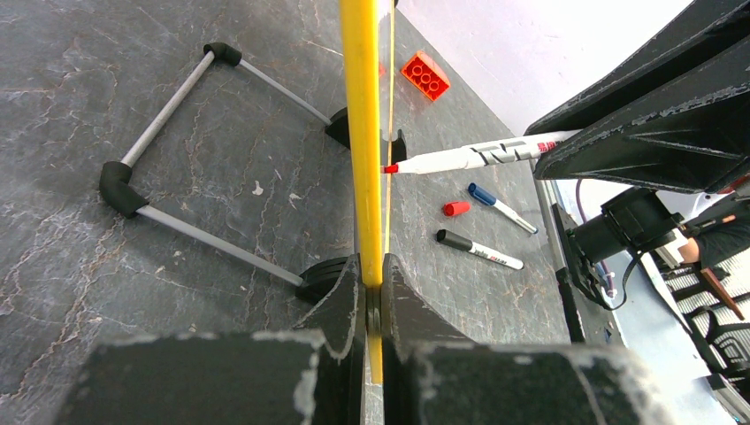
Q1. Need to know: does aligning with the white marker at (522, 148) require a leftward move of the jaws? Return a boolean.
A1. False

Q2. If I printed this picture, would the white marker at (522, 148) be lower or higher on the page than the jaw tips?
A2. Higher

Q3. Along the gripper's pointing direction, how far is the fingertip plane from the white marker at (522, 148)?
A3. Around 4 centimeters

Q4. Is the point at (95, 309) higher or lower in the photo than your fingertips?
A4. Lower

